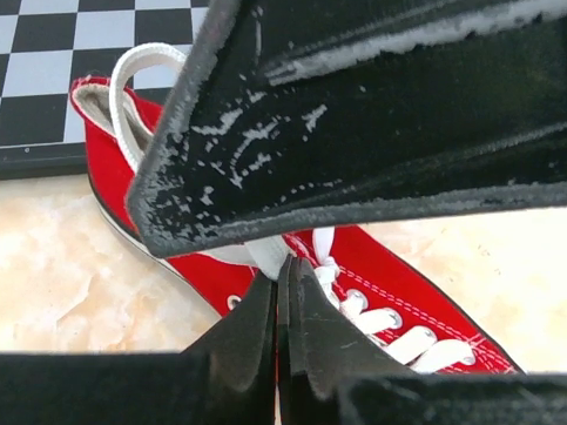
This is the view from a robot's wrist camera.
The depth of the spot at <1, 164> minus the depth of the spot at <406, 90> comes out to 19 centimeters.
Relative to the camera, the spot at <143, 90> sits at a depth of 29 centimeters.
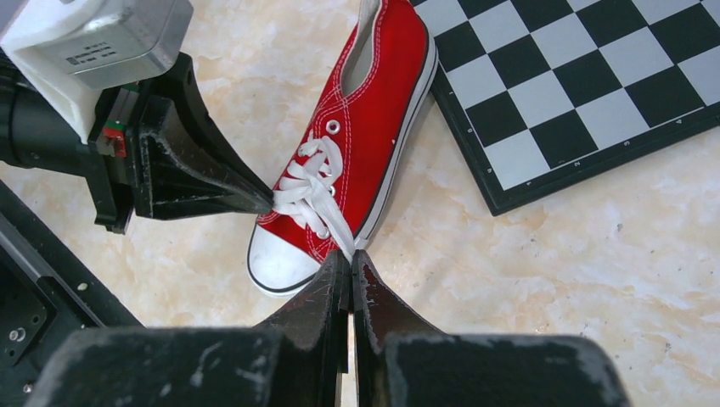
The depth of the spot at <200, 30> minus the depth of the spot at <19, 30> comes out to 28 centimeters.
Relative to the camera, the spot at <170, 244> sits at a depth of 36 centimeters.
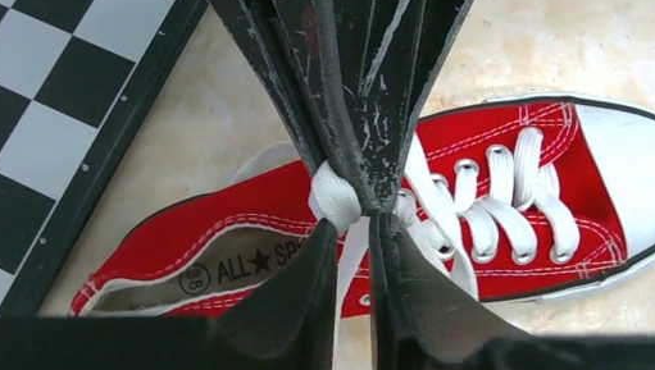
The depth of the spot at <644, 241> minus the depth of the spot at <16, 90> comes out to -5 centimeters.
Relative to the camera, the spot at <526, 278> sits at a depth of 21 centimeters.
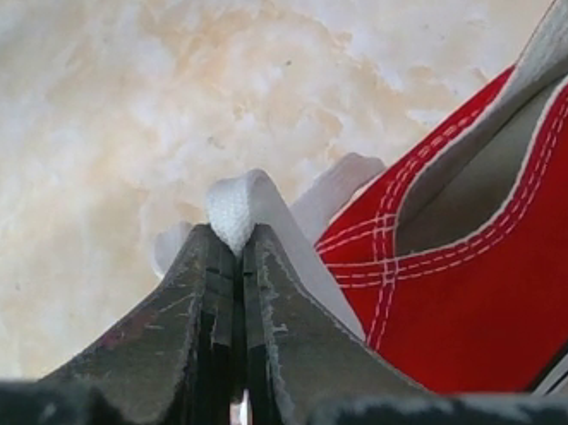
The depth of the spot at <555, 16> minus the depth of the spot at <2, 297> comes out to -18 centimeters.
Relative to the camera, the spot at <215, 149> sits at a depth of 31 centimeters.
